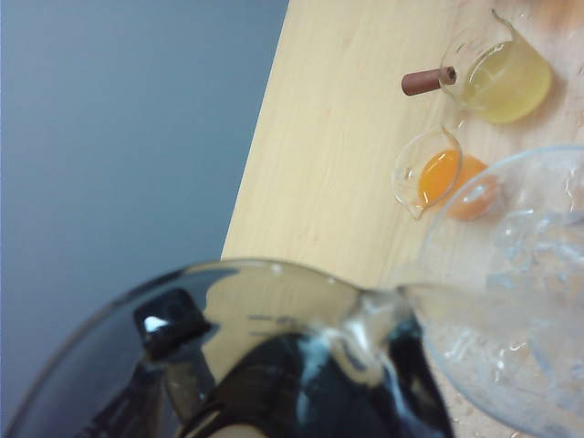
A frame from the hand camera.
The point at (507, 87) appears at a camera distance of 29 centimeters.
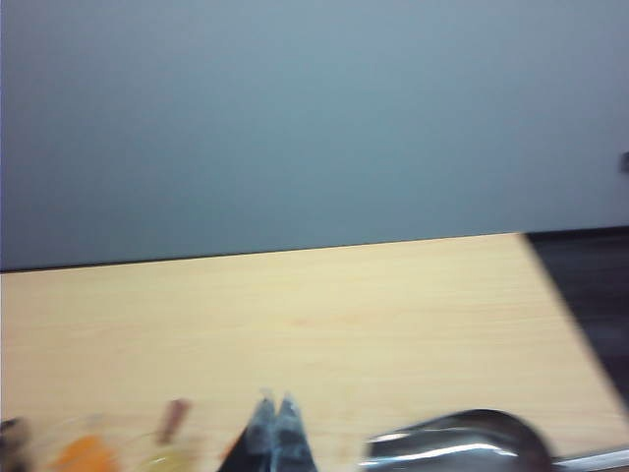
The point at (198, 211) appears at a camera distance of 82 centimeters.
